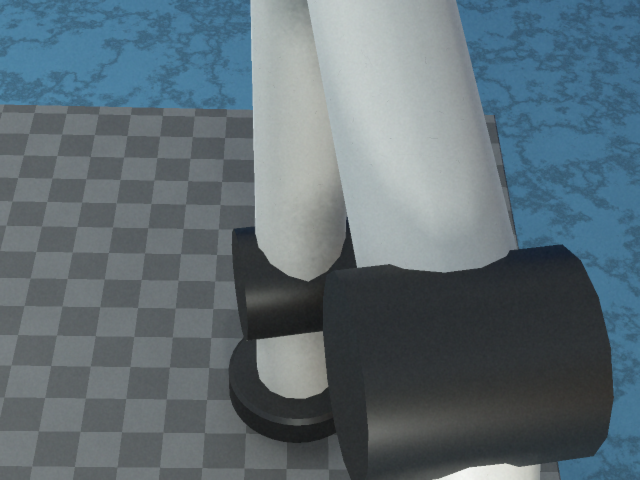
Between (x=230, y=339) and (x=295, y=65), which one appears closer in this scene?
(x=295, y=65)

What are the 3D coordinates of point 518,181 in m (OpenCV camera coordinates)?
(0.403, -0.119, 2.383)

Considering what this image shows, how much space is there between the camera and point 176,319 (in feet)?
3.816

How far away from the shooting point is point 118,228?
49.17 inches

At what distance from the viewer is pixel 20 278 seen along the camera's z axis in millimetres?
1194

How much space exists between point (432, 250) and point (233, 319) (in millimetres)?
681

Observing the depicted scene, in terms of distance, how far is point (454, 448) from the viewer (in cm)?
48.2

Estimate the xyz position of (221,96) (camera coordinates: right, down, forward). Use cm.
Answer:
(-21.3, -31.1, 254.0)

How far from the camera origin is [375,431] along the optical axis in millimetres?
468

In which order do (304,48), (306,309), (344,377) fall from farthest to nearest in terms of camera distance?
(306,309), (304,48), (344,377)

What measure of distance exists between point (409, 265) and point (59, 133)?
3.033 feet

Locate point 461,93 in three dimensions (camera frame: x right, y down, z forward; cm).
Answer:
(6.5, -6.8, 54.1)

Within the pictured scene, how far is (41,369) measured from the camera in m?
1.114

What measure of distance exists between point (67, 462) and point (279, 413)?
0.193 meters

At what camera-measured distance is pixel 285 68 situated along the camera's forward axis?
82.3 cm

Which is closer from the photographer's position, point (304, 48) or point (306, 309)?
point (304, 48)

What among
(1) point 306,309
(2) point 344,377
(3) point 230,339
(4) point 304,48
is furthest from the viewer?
(3) point 230,339

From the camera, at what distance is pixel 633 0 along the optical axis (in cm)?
285.9

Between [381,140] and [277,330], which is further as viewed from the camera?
[277,330]

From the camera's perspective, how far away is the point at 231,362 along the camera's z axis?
108.6cm

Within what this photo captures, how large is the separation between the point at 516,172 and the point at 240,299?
1.496 metres

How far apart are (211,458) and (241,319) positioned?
0.454 ft

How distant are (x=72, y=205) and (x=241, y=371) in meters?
0.318
